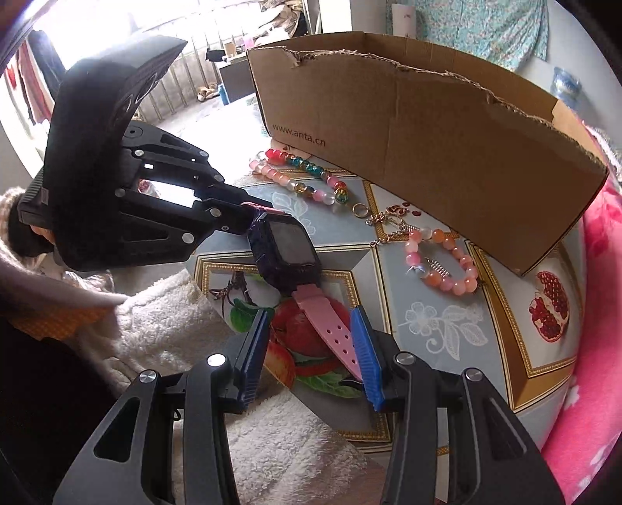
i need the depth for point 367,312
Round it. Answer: 14 centimeters
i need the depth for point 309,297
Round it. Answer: 14 centimeters
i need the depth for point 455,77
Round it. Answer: 8 centimeters
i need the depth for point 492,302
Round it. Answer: 13 centimeters
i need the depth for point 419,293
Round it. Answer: 15 centimeters
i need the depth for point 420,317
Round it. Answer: 14 centimeters
